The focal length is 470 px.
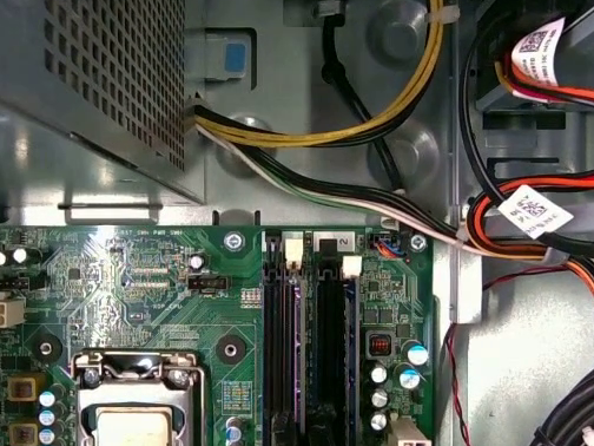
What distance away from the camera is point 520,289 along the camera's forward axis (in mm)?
201

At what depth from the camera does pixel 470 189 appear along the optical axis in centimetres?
19.3

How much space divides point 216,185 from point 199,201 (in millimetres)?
13

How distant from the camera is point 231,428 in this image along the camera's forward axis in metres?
0.179

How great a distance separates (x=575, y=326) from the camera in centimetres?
20.3

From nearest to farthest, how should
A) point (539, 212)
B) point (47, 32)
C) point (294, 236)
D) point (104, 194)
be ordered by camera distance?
point (47, 32) < point (539, 212) < point (104, 194) < point (294, 236)

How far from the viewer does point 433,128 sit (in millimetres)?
198

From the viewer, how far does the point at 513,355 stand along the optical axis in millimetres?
200

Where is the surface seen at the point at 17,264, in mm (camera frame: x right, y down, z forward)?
(-113, 17, 181)

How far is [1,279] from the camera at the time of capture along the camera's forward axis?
0.594 feet

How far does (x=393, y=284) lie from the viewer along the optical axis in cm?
18.6

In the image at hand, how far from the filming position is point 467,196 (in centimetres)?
19.3

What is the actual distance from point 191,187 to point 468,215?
0.321 feet

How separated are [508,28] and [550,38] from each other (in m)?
0.013

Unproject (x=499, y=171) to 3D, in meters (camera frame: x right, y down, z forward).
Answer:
(0.081, -0.020, 0.194)

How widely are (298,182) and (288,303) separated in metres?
0.047

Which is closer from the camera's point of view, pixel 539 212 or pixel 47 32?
pixel 47 32

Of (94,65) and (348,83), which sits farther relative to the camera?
(348,83)

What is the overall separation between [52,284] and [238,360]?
0.266ft

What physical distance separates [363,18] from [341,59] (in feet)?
0.064

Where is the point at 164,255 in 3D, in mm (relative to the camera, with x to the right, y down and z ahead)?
(-53, 13, 184)

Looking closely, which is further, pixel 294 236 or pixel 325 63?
pixel 325 63

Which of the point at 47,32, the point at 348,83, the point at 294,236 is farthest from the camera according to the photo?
the point at 348,83
